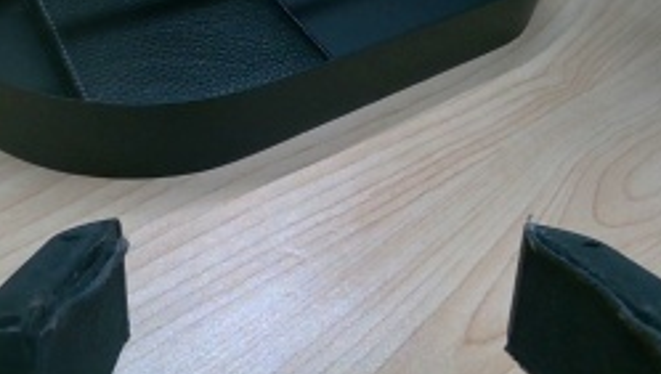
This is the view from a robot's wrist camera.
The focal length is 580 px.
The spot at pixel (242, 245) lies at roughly 17.2 cm from the camera.
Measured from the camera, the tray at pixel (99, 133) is 16.9 cm away.
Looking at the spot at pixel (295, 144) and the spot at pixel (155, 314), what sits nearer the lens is the spot at pixel (155, 314).
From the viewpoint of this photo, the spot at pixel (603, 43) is 30.3 cm away.
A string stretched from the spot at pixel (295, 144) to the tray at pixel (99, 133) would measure 7.0 cm.
